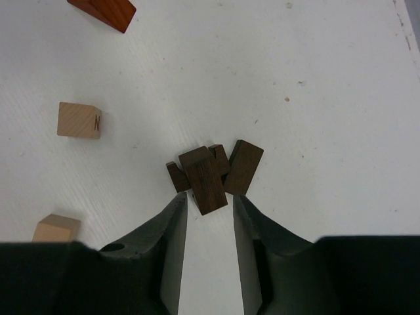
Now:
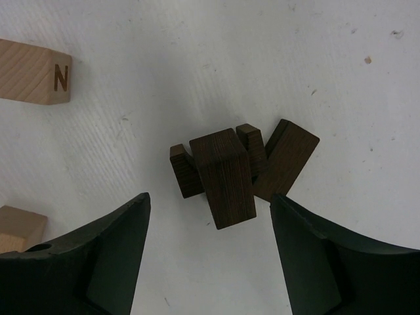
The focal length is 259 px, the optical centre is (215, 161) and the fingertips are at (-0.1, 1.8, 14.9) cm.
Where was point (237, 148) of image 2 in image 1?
[208, 154]
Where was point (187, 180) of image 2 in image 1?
[179, 180]
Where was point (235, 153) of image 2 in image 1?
[207, 157]
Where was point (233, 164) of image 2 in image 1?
[207, 164]
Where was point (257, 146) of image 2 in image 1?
[221, 155]
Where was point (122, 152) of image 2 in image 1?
[133, 169]
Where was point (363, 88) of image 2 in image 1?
[288, 117]
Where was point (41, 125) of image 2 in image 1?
[80, 155]
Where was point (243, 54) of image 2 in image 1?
[208, 101]
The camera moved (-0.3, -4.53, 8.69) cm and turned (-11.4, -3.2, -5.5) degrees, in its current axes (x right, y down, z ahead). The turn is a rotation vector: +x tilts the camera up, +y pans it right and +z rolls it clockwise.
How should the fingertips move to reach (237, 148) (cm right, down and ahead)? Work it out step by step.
Match in image 1: (208, 154)
Lens distortion: small
With the camera's turn undone = (208, 154) rotated by (11.4, 3.2, 5.5) degrees = (226, 102)
Parallax in y = 102 - 148 = -46 px
Pixels from centre = 102 - 161 = -59 px
Depth = (focal length * move down - pixels from centre * move ahead) / parallax = (259 * (-4.53) - (-59) * 8.69) / (-46) = (-1173.27 - (-512.71)) / (-46) = -660.56 / (-46) = 14.4 cm
Right of the camera = (x - centre x) * depth / focal length = (237 - 215) * 14.4 / 259 = 1.2 cm
Down from the camera = (y - centre y) * depth / focal length = (148 - 161) * 14.4 / 259 = -0.7 cm
From the fingertips = (right, down, depth) - fingertips = (1.2, -0.7, 14.4) - (-0.1, 1.8, 14.9) = (1.3, -2.5, -0.5) cm
Would the fingertips close on that exact spot? no
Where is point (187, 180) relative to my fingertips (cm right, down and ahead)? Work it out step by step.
Match in image 1: (179, 180)
Lens distortion: small
With the camera's turn undone = (179, 180) rotated by (11.4, 3.2, 5.5) degrees = (194, 126)
Parallax in y = 126 - 180 = -54 px
Pixels from centre = 126 - 161 = -35 px
Depth = (focal length * move down - pixels from centre * move ahead) / parallax = (259 * (-4.53) - (-35) * 8.69) / (-54) = (-1173.27 - (-304.15)) / (-54) = -869.12 / (-54) = 16.1 cm
Right of the camera = (x - centre x) * depth / focal length = (187 - 215) * 16.1 / 259 = -1.7 cm
Down from the camera = (y - centre y) * depth / focal length = (180 - 161) * 16.1 / 259 = 1.2 cm
From the fingertips = (right, down, depth) - fingertips = (-1.7, 1.2, 16.1) - (-0.1, 1.8, 14.9) = (-1.6, -0.6, 1.2) cm
Would the fingertips close on that exact spot? maybe
